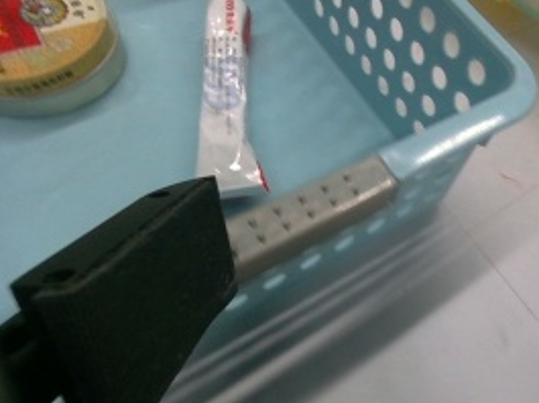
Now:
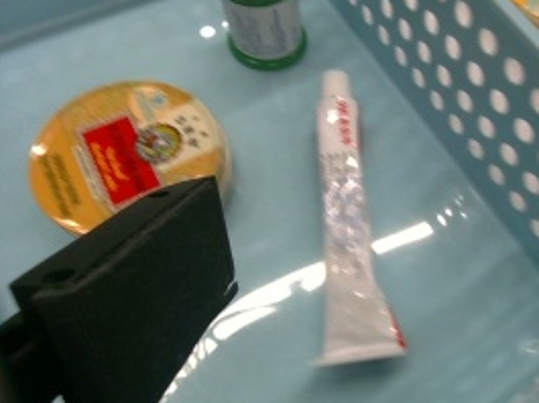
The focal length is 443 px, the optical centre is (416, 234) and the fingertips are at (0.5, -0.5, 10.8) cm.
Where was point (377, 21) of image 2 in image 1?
out of view
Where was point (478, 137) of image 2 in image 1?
[350, 31]
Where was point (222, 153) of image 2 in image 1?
[107, 24]
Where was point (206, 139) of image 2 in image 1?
[92, 12]
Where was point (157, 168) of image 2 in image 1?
[39, 30]
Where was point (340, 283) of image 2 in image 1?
[212, 138]
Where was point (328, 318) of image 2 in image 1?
[198, 167]
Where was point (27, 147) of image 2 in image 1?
out of view
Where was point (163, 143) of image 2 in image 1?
[48, 11]
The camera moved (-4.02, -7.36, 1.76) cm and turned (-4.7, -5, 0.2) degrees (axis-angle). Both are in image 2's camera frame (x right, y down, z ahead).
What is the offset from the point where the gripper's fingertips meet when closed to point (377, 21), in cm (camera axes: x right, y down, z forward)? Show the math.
Same point in image 1: out of view, so can't triangulate
Depth by eye ≈ 21.1 cm
Right of the camera = (x - centre x) × depth / focal length = (377 - 416) × 21.1 / 443 = -1.9 cm
Down from the camera = (y - centre y) × depth / focal length = (21 - 234) × 21.1 / 443 = -10.1 cm
From the fingertips = (right, down, depth) - fingertips = (-1.9, -10.1, 21.1) - (0.5, -0.5, 10.8) = (-2.4, -9.6, 10.3) cm
Between the fingers? no
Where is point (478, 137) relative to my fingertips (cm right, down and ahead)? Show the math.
Same point in image 1: (350, 31)
Lens distortion: small
Corrected for the turn = (350, 31) rotated by (4.7, 5, -0.2) degrees = (386, -12)
Disparity in y = -12 - 137 = -149 px
Pixels from centre = -12 - 234 = -246 px
Depth = (focal length × move down - pixels from centre × move ahead) / disparity = (443 × (-7.36) - (-246) × 1.76) / (-149) = (-3260.48 - (-432.96)) / (-149) = -2827.52 / (-149) = 19.0 cm
Right of the camera = (x - centre x) × depth / focal length = (478 - 416) × 19.0 / 443 = 2.7 cm
Down from the camera = (y - centre y) × depth / focal length = (137 - 234) × 19.0 / 443 = -4.2 cm
From the fingertips = (right, down, depth) - fingertips = (2.7, -4.2, 19.0) - (0.5, -0.5, 10.8) = (2.2, -3.7, 8.2) cm
Between the fingers? no
